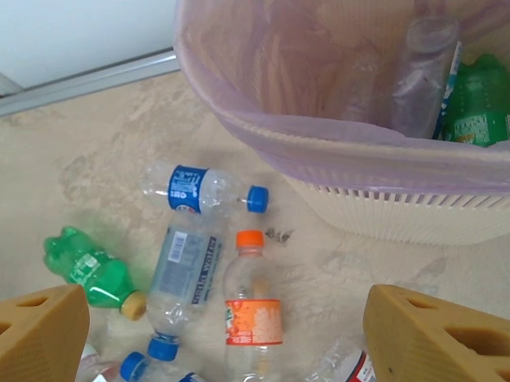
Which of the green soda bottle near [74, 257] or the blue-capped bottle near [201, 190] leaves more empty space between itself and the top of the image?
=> the green soda bottle
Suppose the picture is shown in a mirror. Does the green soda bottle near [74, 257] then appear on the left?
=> no
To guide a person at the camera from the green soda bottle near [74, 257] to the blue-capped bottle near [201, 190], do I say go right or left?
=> right
